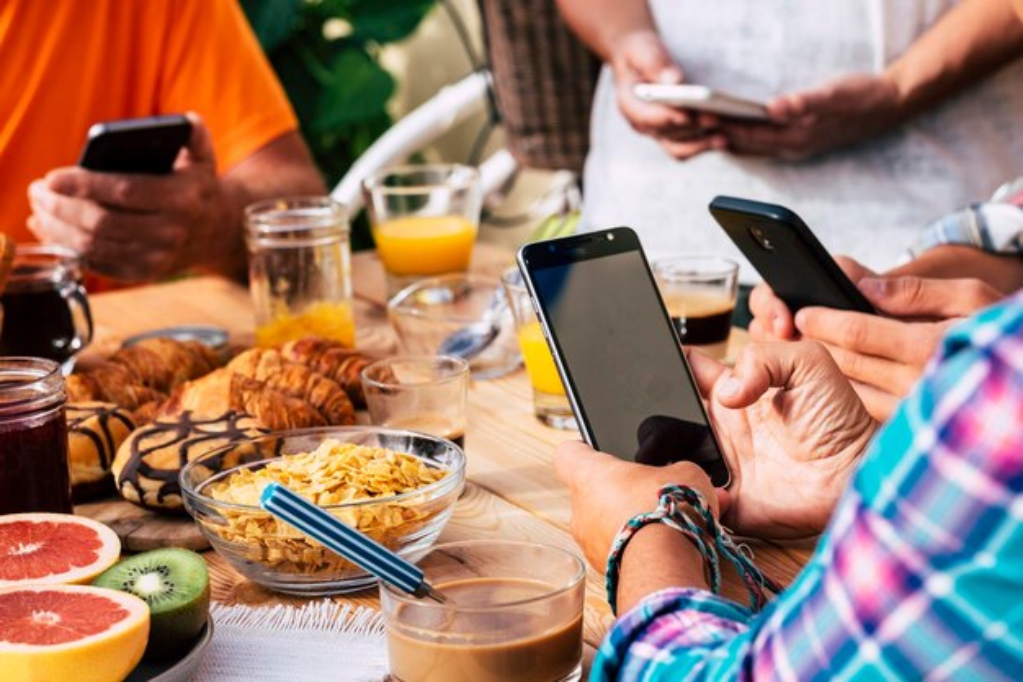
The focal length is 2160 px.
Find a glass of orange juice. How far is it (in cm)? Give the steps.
Pixel: (536, 357)
Opposite edges: (509, 270), (561, 427)
Size in pixels = √((561 − 509)² + (427 − 270)²) = 165 px
Actual size ≈ 10.0 cm
Distance = focal length × actual size ÷ size in pixels = 2160 × 10.0 ÷ 165 = 130.9 cm
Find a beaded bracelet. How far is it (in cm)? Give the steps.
Pixel: (698, 537)
Opposite edges: (626, 522), (780, 586)
Size in pixels = √((780 − 626)² + (586 − 522)²) = 167 px
Actual size ≈ 7.4 cm
Distance = focal length × actual size ÷ size in pixels = 2160 × 7.4 ÷ 167 = 95.7 cm
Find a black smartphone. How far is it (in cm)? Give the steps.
Pixel: (620, 349)
Opposite edges: (558, 241), (714, 483)
Size in pixels = √((714 − 558)² + (483 − 241)²) = 288 px
Actual size ≈ 15.1 cm
Distance = focal length × actual size ÷ size in pixels = 2160 × 15.1 ÷ 288 = 113.2 cm
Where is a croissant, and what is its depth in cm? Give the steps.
Pixel: (241, 401)
Opposite edges: (175, 391), (326, 421)
Size in pixels = √((326 − 175)² + (421 − 391)²) = 154 px
Actual size ≈ 8.6 cm
Distance = focal length × actual size ÷ size in pixels = 2160 × 8.6 ÷ 154 = 120.6 cm
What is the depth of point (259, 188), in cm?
171.8
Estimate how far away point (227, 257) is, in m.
1.648
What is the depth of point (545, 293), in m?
1.128
